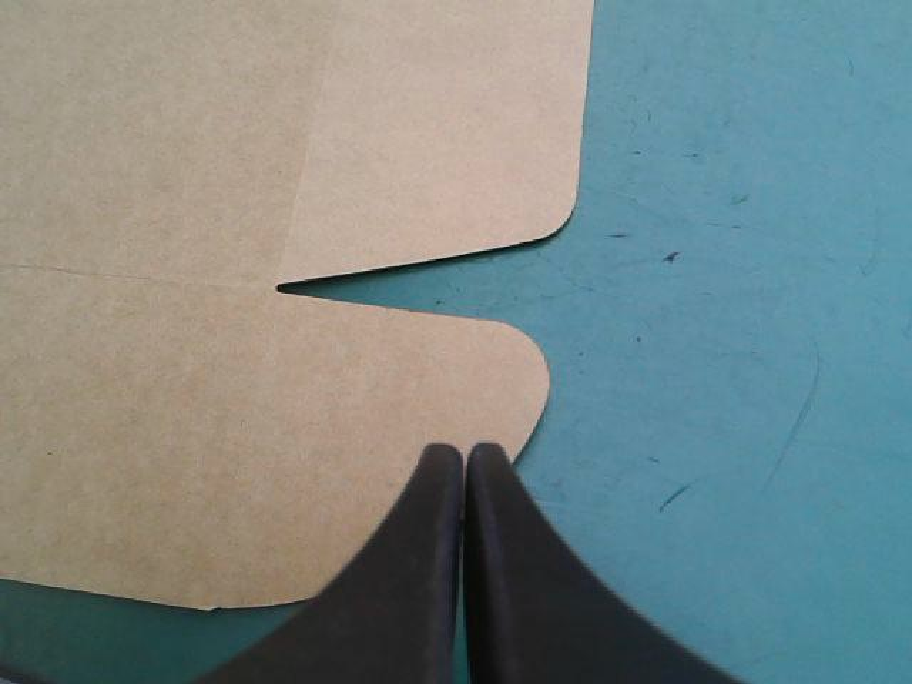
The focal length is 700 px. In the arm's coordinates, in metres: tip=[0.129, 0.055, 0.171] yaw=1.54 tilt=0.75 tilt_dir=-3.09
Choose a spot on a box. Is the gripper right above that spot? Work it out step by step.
Box: at (258, 401)
Going straight down, the gripper lands at: (477, 535)
Offset right in the image ~ -0.070 m
Offset up in the image ~ 0.040 m
Image right, in the arm's axes = (cos(yaw), sin(yaw)) = (cos(1.54), sin(1.54)) = (0.031, 1.000)
Image up, in the arm's axes = (-sin(yaw), cos(yaw)) = (-1.000, 0.031)
Move = offset right * image right + offset up * image up = -0.070 * (0.031, 1.000) + 0.040 * (-1.000, 0.031) = (-0.042, -0.069) m
New position = tip + move = (0.129, 0.055) + (-0.042, -0.069) = (0.087, -0.014) m
Length of the move = sqrt((-0.042)**2 + (-0.069)**2) = 0.081 m
Lined up (within 0.02 m)? 0.081 >= 0.02, so no
